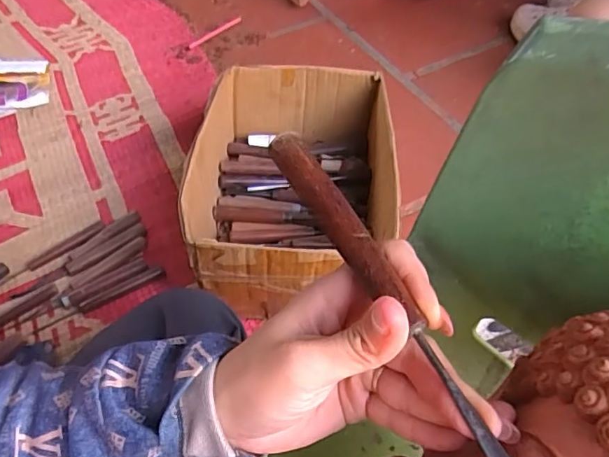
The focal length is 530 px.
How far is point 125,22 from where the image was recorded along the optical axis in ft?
3.62

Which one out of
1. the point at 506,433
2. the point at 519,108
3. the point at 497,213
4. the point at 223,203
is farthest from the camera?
the point at 223,203

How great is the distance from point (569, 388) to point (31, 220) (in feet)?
2.54

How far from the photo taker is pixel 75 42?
1.05 m

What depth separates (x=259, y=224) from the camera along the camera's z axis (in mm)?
734

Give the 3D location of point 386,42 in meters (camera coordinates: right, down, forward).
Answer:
(0.172, -0.395, 1.191)

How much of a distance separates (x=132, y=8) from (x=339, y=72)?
1.977ft

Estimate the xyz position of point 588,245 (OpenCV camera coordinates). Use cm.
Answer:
(13.5, 0.9, 26.4)

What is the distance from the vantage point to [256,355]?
225mm

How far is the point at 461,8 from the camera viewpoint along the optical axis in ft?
3.75

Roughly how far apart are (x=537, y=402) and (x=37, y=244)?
719mm

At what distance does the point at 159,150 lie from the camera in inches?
34.15

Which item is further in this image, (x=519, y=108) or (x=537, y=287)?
(x=537, y=287)

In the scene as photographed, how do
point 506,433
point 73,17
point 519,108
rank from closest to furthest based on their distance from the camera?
point 506,433 → point 519,108 → point 73,17

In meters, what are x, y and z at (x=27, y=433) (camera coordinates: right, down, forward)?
(-0.146, 0.108, 0.261)

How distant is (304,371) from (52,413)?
0.474 feet

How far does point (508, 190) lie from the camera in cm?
27.7

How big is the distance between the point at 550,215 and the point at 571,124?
4.6cm

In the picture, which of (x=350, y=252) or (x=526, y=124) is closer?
(x=350, y=252)

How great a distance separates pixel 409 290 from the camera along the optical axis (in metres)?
0.22

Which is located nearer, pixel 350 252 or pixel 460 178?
pixel 350 252

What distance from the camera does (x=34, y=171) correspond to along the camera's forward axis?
82.6 cm

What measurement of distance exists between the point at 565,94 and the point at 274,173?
0.54 metres
